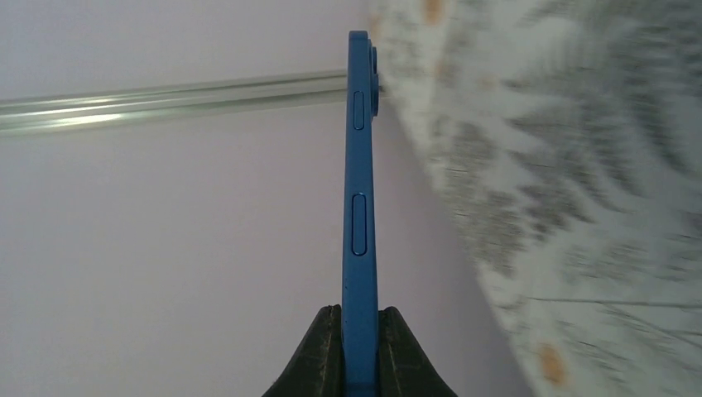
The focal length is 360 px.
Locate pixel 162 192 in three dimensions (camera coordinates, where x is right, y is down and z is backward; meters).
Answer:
(-0.192, -0.005, -0.361)

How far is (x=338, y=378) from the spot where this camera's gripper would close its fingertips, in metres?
0.031

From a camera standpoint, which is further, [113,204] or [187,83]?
[187,83]

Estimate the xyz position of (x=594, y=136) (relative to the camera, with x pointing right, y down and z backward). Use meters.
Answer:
(0.097, -0.025, -0.143)

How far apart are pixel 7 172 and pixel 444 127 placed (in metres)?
0.434

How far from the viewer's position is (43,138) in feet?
1.309

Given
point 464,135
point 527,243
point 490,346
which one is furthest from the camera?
point 490,346

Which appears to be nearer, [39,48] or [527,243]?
[527,243]

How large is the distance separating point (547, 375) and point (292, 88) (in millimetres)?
401

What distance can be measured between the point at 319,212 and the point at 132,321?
18.0 cm

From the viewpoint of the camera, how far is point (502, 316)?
23.0cm

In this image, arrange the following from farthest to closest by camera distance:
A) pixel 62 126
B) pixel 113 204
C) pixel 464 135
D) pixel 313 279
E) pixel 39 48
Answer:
pixel 62 126 > pixel 39 48 > pixel 113 204 > pixel 313 279 > pixel 464 135

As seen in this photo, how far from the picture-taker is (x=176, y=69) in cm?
42.3

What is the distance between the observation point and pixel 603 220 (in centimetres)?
14.4

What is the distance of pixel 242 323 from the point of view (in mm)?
284

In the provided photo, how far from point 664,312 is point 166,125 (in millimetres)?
464

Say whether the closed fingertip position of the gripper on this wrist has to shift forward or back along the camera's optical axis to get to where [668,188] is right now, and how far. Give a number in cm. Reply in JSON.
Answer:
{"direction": "forward", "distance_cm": 2.3}

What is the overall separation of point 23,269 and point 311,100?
0.337 m

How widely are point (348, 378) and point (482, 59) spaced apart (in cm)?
19.9

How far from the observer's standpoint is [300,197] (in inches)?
14.45

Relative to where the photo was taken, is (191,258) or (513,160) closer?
(513,160)

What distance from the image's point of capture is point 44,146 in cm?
39.1

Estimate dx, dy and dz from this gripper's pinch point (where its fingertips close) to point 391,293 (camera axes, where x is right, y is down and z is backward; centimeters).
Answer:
(3.2, 4.7, -21.1)

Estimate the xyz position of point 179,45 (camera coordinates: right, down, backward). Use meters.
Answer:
(-0.196, -0.172, -0.403)

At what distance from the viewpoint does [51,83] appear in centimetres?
40.1

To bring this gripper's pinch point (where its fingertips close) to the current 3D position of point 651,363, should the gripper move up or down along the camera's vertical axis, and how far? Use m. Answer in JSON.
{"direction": "down", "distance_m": 0.028}

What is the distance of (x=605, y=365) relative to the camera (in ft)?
0.504
